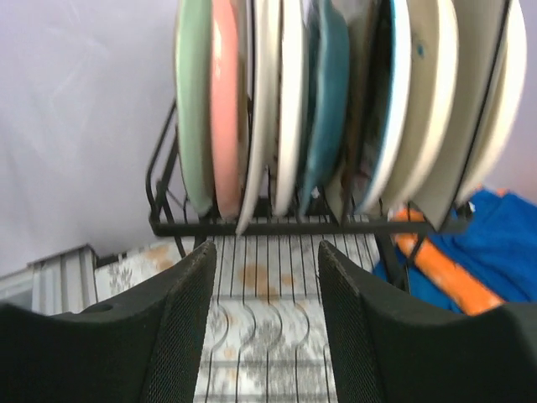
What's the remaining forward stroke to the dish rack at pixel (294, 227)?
Approximately 7.3 cm.

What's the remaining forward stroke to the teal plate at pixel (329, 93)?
Approximately 10.6 cm.

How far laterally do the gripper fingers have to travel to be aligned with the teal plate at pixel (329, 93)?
Right: 3.9 cm.

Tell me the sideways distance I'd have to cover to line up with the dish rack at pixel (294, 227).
Right: 2.1 cm.

